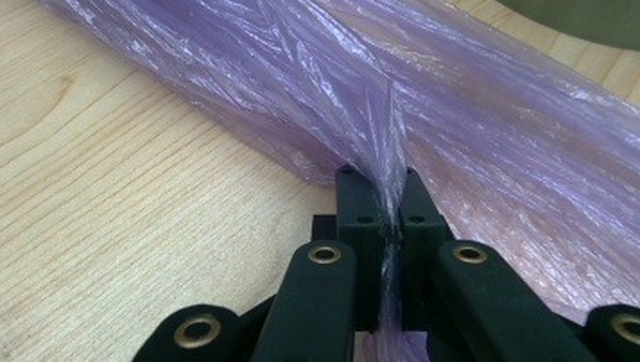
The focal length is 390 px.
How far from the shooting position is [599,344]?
5.3 centimetres

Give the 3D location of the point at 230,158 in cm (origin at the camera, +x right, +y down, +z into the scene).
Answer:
(-2.8, -0.7, 12.6)

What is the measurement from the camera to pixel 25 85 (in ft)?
0.473

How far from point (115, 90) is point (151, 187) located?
45 mm

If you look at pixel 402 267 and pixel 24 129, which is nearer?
pixel 402 267

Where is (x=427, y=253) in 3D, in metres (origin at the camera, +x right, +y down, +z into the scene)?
(0.022, 0.015, 0.080)

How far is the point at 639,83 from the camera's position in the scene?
137 millimetres

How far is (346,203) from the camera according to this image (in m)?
0.086

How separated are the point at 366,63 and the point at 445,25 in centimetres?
4.2

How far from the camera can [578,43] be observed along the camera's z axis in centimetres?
14.8

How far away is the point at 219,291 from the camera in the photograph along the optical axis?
104 mm

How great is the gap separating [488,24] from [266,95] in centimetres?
9.7

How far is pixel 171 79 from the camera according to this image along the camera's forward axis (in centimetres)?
12.8

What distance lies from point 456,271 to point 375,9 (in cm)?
11.0

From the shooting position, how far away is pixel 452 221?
3.81 inches

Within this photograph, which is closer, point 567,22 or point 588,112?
point 588,112

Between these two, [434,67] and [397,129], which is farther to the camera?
[434,67]
